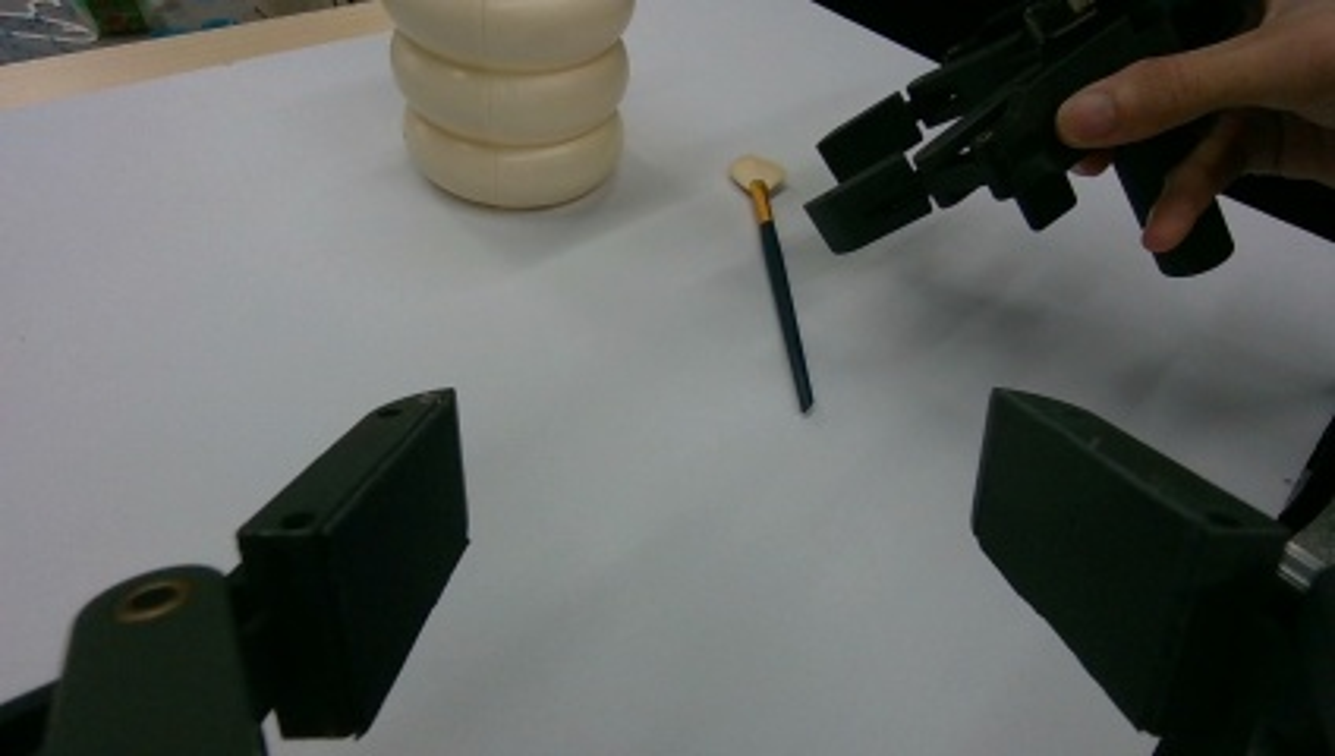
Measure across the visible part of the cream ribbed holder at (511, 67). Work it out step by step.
True span: about 8.9 cm
Opposite edges: (407, 103), (618, 103)
Span in pixels = 618 - 407 = 211 px
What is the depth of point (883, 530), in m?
0.228
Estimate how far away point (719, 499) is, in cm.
22.8
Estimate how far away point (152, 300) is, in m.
0.256
